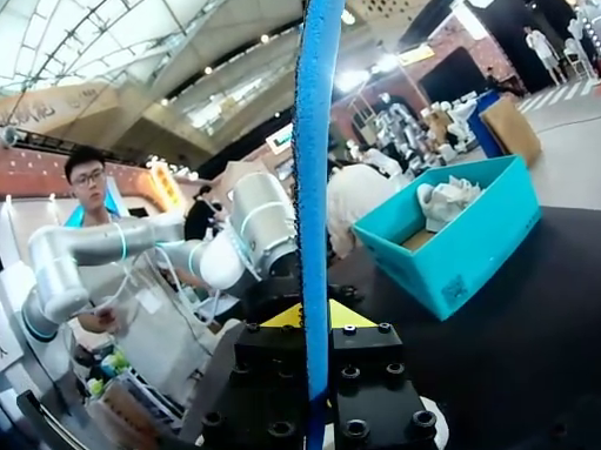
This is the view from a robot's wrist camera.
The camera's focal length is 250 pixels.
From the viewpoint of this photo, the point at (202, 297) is 71.5in away.
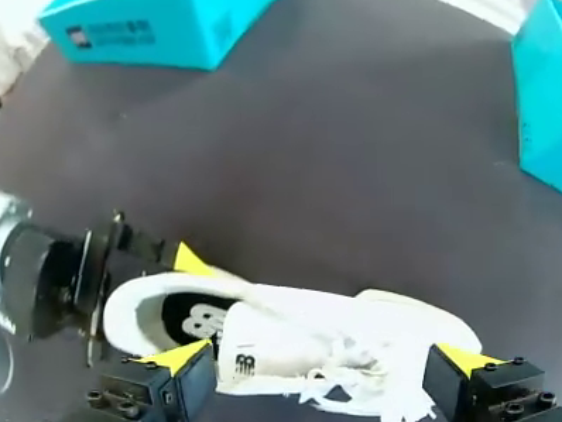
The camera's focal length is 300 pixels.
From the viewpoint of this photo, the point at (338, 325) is 6.6in away.
